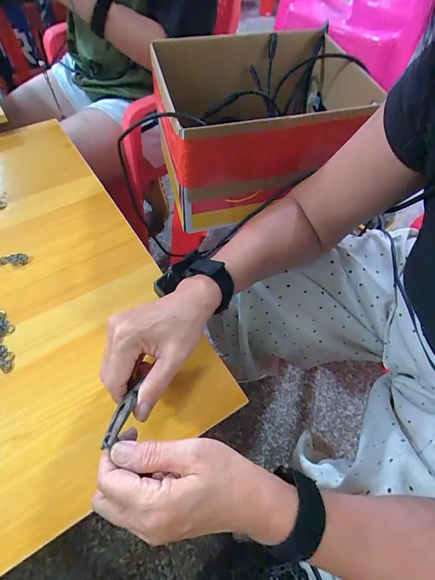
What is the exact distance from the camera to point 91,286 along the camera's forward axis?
39.7cm

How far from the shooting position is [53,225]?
44.9cm

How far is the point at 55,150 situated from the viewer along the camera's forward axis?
535mm

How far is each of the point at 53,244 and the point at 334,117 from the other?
404 mm

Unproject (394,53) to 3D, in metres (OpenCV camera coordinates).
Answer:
(0.613, -0.818, 1.083)

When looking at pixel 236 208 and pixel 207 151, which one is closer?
pixel 207 151

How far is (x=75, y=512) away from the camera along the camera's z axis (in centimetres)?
27.7

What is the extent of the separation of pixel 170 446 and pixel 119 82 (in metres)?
0.76

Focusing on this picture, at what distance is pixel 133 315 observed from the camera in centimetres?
27.8

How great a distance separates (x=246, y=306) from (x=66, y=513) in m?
0.33

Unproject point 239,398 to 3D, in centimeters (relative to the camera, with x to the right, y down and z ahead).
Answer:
(2.4, 11.6, 33.4)

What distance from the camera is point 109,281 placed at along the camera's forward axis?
0.40m

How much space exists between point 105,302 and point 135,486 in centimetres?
22.8

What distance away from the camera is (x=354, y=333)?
0.51 m

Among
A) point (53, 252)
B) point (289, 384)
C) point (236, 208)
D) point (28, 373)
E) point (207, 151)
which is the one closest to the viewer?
point (28, 373)

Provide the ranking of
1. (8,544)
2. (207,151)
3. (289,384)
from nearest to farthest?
(8,544), (207,151), (289,384)

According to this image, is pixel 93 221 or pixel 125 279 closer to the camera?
pixel 125 279

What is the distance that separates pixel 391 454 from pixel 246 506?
0.22 metres

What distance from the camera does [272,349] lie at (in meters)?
0.58

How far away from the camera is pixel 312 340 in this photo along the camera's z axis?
1.762 ft

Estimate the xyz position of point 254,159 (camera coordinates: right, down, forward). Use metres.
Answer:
(0.050, -0.173, 0.414)

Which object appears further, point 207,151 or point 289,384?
point 289,384

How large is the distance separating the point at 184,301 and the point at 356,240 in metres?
0.32
